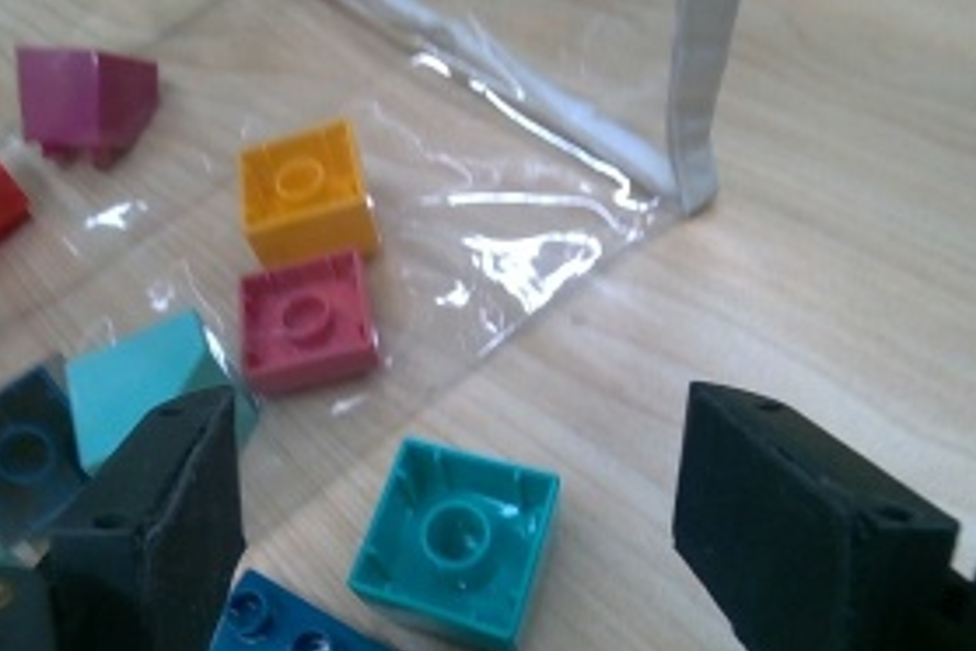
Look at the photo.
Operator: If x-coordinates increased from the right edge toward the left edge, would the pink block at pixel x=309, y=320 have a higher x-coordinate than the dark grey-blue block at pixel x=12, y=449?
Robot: no
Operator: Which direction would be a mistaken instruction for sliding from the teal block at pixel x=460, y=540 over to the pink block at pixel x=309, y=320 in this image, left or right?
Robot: right
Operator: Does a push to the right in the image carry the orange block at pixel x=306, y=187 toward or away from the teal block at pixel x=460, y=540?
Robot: toward
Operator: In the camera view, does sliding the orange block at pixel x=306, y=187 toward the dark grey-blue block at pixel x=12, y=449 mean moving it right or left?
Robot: left
